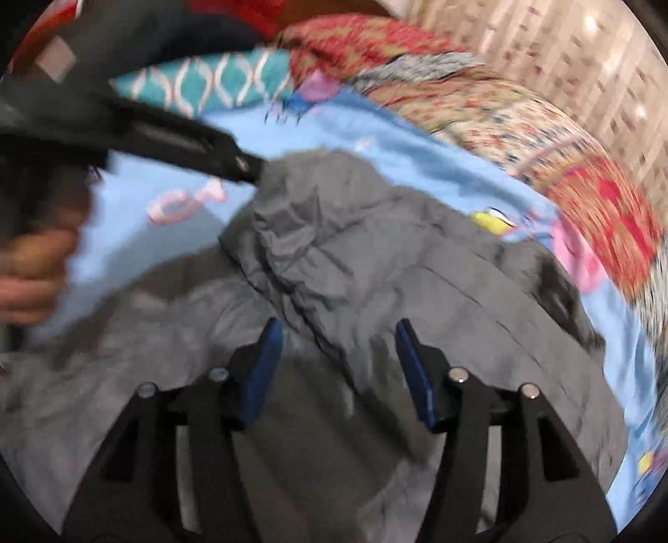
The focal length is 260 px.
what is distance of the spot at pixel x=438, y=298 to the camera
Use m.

0.168

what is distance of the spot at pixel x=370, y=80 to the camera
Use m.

0.452

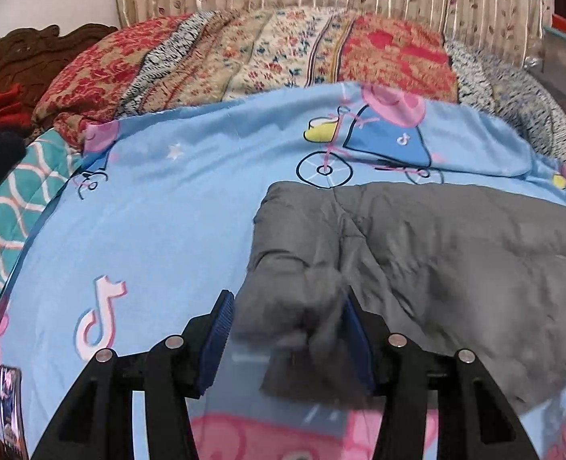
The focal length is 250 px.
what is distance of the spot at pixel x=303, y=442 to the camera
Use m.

0.134

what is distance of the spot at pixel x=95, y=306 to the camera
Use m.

0.218

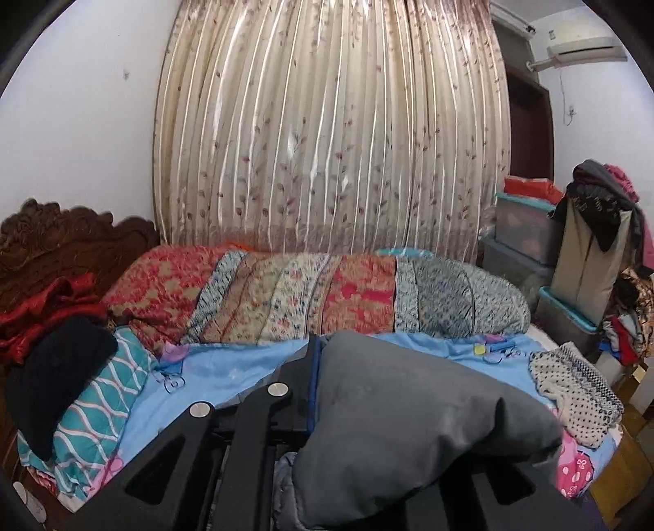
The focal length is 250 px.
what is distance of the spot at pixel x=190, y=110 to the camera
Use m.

1.049

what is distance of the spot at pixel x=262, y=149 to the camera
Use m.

1.197

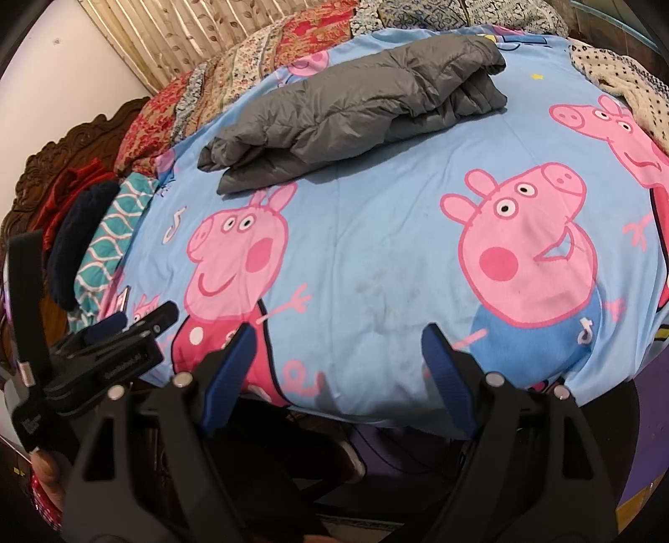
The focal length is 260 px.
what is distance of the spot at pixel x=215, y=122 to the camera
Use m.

0.621

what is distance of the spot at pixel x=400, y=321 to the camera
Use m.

0.192

